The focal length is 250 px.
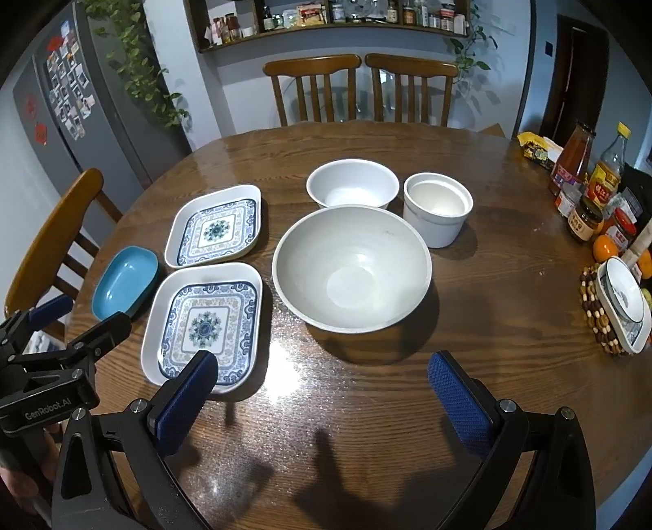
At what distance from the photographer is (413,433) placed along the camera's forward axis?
177 millimetres

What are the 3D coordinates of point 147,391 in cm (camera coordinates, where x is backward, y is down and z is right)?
(-21.2, 12.9, -20.0)

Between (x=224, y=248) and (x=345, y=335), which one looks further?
(x=224, y=248)

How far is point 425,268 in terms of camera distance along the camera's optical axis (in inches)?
8.13

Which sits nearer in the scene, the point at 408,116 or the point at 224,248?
the point at 224,248

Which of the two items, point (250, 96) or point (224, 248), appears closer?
point (224, 248)

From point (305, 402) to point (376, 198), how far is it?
267 mm

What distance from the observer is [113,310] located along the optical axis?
27.5 cm

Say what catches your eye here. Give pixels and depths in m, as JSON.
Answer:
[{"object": "counter", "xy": [489, 293], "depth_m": 0.243}, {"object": "big bowl", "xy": [351, 267], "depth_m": 0.270}, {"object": "round wooden table", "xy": [468, 310], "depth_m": 0.236}]

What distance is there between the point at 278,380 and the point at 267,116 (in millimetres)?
1457

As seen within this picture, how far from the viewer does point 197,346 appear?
9.37 inches

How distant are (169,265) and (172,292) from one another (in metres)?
0.038

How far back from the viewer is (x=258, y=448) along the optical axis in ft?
0.594

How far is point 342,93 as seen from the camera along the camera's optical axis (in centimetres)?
101.8

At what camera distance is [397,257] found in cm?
24.6

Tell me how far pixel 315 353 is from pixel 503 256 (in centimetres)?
26.8

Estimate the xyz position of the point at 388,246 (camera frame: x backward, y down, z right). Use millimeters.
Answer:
(-254, -34, 68)

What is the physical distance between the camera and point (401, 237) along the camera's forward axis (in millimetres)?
240
